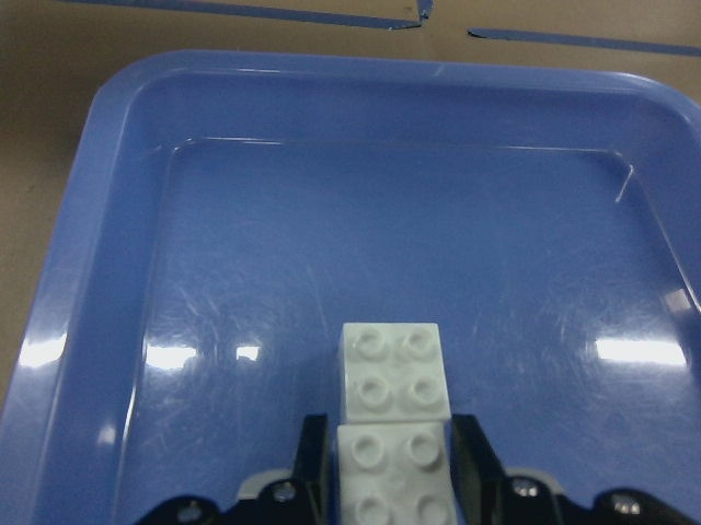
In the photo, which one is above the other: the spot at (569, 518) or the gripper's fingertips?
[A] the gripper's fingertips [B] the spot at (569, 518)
[A]
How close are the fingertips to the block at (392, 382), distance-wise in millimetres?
20 mm
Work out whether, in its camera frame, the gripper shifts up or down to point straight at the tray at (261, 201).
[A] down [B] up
[B]
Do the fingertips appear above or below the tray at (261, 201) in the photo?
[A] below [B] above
[A]
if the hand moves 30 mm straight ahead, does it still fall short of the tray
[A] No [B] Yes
[B]
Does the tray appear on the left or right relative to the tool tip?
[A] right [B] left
[B]
